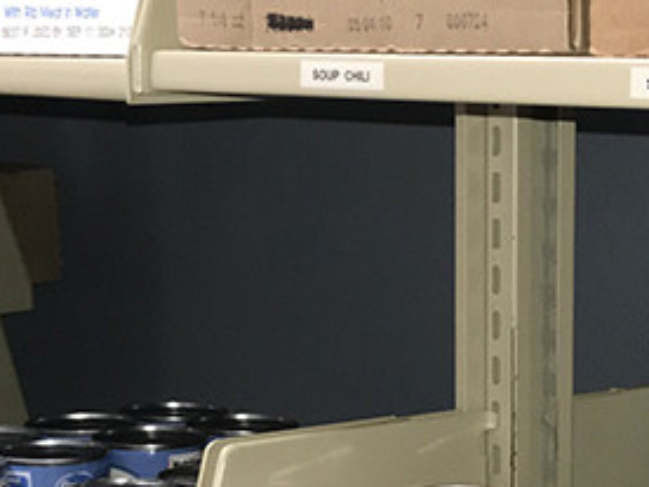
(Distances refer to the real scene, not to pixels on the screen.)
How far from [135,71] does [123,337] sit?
1456 millimetres

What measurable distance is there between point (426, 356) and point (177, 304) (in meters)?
0.51

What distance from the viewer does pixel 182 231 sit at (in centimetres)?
308

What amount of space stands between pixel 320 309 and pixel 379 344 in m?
0.12

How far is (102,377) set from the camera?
3.25 metres

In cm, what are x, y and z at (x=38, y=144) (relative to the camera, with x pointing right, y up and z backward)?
(-40, 14, -331)

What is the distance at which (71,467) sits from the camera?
208cm

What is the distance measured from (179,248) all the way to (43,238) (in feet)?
0.59

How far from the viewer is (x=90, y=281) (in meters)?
3.24

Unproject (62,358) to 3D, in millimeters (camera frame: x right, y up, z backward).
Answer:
(-374, -165, -3328)

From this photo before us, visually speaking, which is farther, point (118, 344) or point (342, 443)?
point (118, 344)

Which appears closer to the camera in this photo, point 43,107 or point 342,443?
point 342,443

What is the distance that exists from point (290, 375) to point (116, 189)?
424 millimetres

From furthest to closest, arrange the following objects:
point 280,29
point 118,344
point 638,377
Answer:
1. point 118,344
2. point 638,377
3. point 280,29

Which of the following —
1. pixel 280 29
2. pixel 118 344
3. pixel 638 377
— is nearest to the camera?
pixel 280 29

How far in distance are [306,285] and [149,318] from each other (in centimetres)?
36

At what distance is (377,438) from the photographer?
1.86m

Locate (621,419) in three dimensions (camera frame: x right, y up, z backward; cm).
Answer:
(26, -15, -199)

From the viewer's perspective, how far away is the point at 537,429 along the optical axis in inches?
76.2

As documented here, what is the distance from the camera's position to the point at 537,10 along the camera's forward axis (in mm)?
1478

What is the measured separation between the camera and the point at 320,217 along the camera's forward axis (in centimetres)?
284

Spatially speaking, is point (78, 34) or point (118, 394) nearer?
point (78, 34)

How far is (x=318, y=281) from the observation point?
2849 millimetres
